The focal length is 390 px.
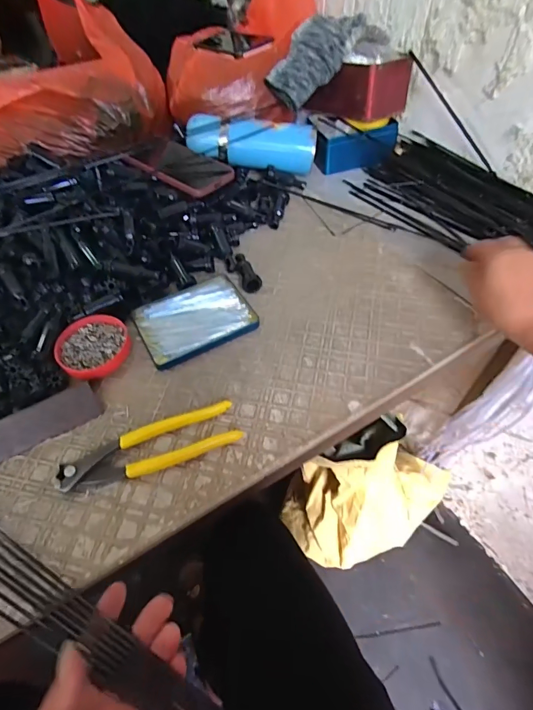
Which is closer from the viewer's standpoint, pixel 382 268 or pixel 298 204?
pixel 382 268

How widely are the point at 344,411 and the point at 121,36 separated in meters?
0.687

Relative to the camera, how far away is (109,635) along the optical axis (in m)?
0.279

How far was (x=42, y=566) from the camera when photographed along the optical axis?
12.36 inches

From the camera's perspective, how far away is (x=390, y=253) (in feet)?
1.751

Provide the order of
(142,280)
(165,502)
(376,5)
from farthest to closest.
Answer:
(376,5) → (142,280) → (165,502)

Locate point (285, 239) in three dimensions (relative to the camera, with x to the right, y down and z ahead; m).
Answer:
(0.027, -0.166, 0.566)

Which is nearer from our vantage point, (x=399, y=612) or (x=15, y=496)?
(x=15, y=496)

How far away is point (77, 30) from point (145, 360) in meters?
0.630

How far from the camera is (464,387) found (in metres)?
0.828

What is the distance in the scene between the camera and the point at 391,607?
0.947 meters

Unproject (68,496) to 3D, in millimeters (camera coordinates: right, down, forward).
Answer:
(-177, 126, 350)

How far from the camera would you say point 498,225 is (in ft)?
1.743

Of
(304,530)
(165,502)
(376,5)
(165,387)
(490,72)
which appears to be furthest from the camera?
(304,530)

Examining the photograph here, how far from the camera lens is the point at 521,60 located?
0.495 metres

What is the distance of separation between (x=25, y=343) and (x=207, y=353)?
19.8 centimetres

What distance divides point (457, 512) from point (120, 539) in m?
0.994

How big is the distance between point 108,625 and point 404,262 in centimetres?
49.4

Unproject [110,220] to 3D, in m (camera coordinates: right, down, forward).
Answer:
(-0.202, -0.174, 0.510)

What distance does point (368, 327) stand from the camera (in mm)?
453

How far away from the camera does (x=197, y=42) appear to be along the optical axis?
29.43 inches

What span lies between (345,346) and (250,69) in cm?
48.9
